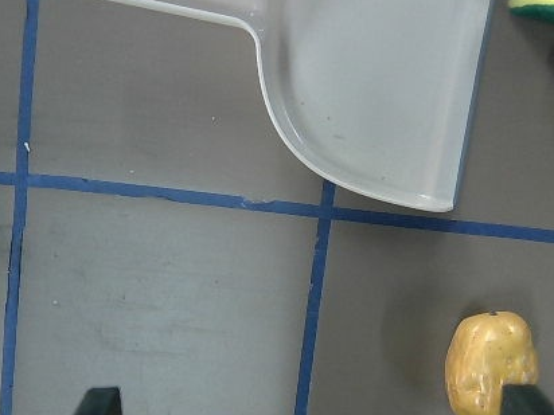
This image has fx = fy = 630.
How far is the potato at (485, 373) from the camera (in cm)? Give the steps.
Real span ≈ 6.3 cm
Endpoints: (445, 373), (538, 373)
Span in the image = 538 - 445 = 93 px
Distance = focal length * real span / span in the image = 630 * 6.3 / 93 = 42.7 cm
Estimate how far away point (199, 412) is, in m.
0.507
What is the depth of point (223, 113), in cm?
48.0
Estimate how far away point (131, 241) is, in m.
0.493
